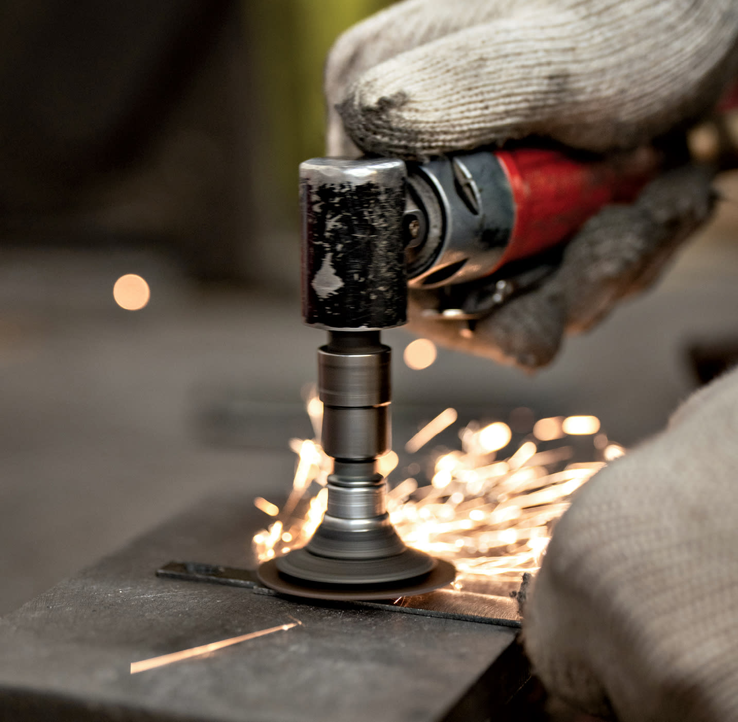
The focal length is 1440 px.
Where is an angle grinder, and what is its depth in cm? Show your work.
Position in the image: (369, 299)
Endpoints: (299, 595), (480, 152)
Span in pixels = sqrt((480 - 299)^2 + (595 - 152)^2) = 479 px
Physical span ≈ 12.3 cm
Distance from the camera = focal length * physical span / span in pixels = 1440 * 12.3 / 479 = 37.0 cm
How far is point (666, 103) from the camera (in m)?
0.460
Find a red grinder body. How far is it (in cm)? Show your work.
Position in the image: (509, 207)
Endpoints: (409, 245), (657, 161)
Span in pixels = sqrt((657 - 409)^2 + (245 - 161)^2) = 262 px
Physical span ≈ 7.4 cm
Distance from the camera = focal length * physical span / span in pixels = 1440 * 7.4 / 262 = 40.7 cm
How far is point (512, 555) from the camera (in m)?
0.413
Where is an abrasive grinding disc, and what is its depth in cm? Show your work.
Position in the image: (356, 590)
Endpoints: (265, 585), (453, 580)
Span in pixels = sqrt((453 - 265)^2 + (585 - 580)^2) = 188 px
Physical span ≈ 4.8 cm
Distance from the camera = focal length * physical span / span in pixels = 1440 * 4.8 / 188 = 36.8 cm
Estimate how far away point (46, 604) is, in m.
0.367
